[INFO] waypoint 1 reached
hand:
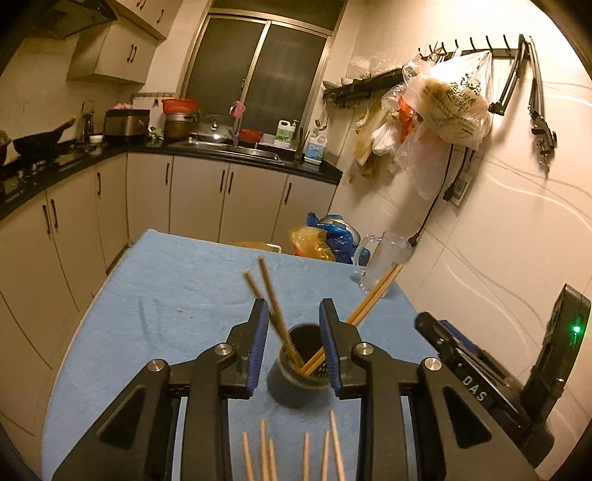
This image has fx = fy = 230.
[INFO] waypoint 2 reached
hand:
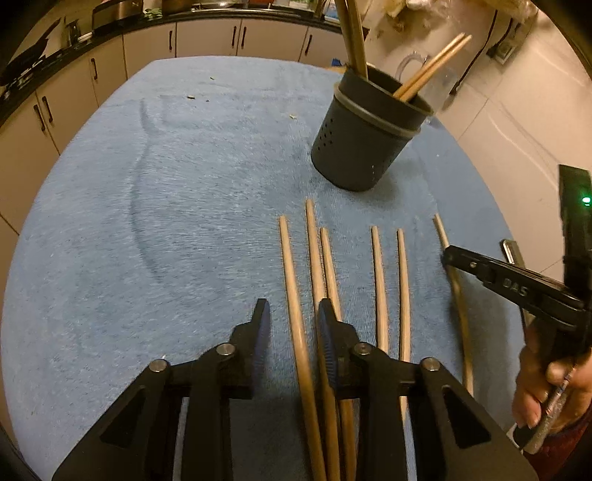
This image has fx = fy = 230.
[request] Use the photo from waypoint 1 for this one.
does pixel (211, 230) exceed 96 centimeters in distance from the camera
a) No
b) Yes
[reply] b
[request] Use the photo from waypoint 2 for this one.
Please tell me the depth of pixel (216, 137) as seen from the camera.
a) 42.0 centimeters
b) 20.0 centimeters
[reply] b
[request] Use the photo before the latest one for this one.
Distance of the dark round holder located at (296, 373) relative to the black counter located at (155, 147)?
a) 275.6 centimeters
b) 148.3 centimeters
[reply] b
